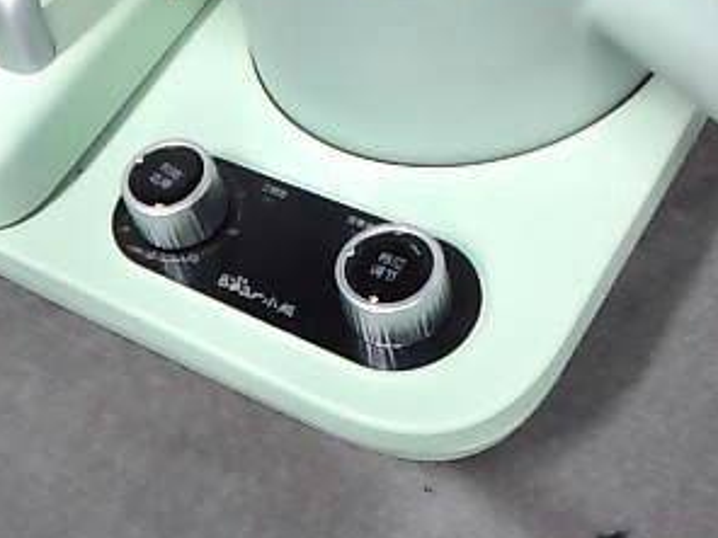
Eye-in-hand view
To tow the knob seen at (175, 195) closer to the centre of the photo, which side of it should the rope be tied to, left or right?
Right.
Viewed in portrait after a clockwise quarter-turn, does the knob lie toward the bottom or top?
Top.
